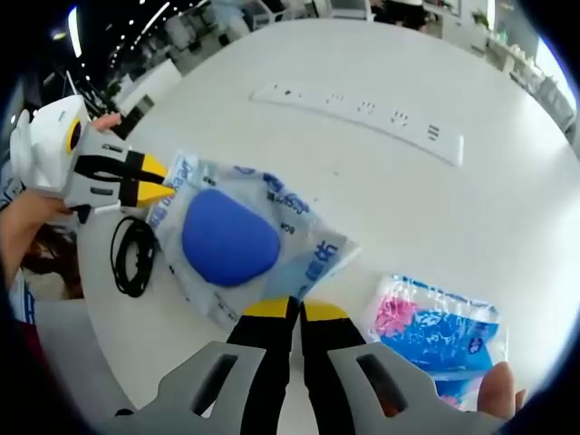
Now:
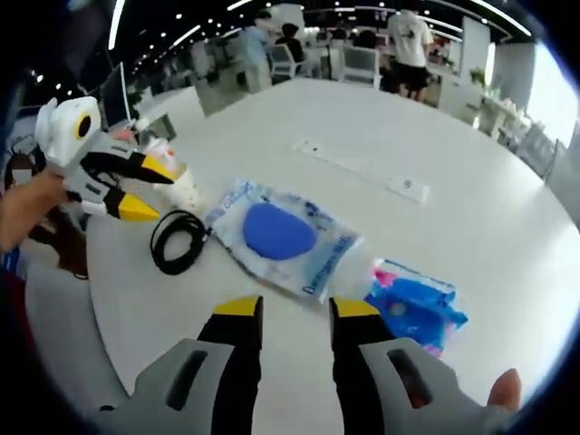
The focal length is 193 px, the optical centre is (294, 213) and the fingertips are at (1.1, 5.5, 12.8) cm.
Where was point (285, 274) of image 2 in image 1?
[234, 311]
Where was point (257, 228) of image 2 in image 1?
[199, 234]
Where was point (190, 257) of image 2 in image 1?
[142, 279]
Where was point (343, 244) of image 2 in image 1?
[324, 260]
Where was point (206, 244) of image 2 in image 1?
[153, 260]
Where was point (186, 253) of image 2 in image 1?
[136, 274]
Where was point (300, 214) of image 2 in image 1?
[256, 200]
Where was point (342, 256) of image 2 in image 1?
[321, 284]
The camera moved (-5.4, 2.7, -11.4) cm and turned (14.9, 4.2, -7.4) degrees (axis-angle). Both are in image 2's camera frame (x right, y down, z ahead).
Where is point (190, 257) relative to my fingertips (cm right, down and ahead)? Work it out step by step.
In image 1: (142, 279)
Lens distortion: too large to triangulate
Depth ≈ 24.2 cm
Right of the camera ≈ -14.8 cm
Down from the camera ≈ 6.3 cm
Offset = (right, down, depth) - fingertips = (-14.8, 6.3, 24.2) - (1.1, 5.5, 12.8) = (-15.9, 0.8, 11.4) cm
Between the fingers? no
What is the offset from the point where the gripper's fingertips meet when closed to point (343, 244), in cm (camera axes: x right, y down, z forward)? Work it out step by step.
In image 1: (324, 260)
Lens distortion: small
Without the rotation = (324, 260) rotated by (-14.9, -4.2, 7.4) degrees = (302, 320)
Disparity in y = 320 - 244 = 76 px
Pixels from centre = 320 - 213 = 107 px
Depth = (focal length · move down - pixels from centre · move ahead) / disparity = (193 · 2.7 - 107 · (-11.4)) / 76 = (521.1 - (-1219.8)) / 76 = 1740.9 / 76 = 22.9 cm
Right of the camera ≈ 6.1 cm
Down from the camera ≈ 3.7 cm
Offset = (right, down, depth) - fingertips = (6.1, 3.7, 22.9) - (1.1, 5.5, 12.8) = (5.0, -1.8, 10.1) cm
Between the fingers? no
